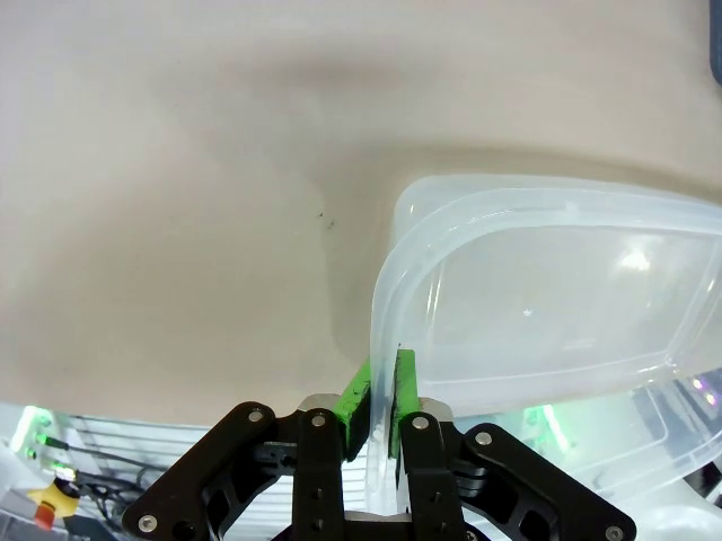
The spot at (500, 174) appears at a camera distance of 199 millimetres.
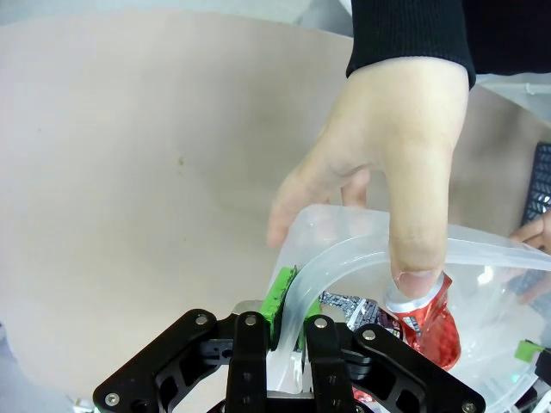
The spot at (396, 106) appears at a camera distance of 129 millimetres.
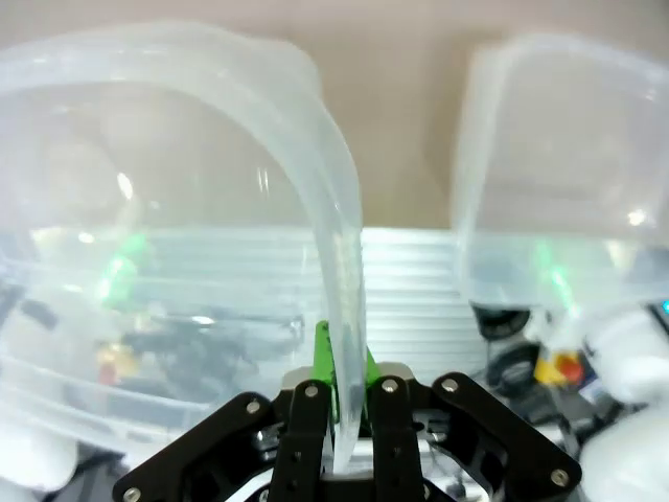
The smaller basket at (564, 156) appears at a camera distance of 298 millimetres.
